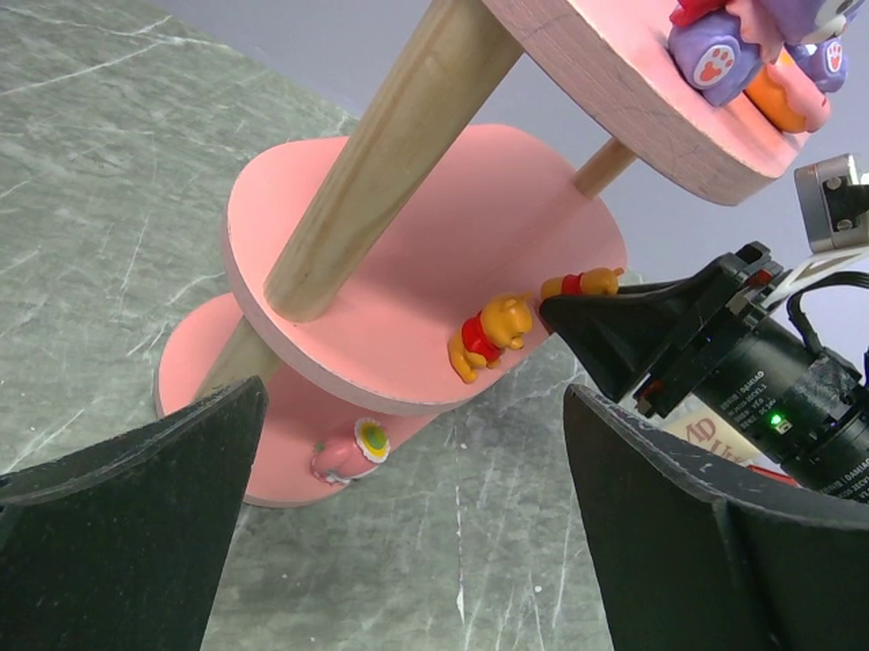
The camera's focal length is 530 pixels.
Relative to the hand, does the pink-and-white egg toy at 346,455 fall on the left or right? Left.
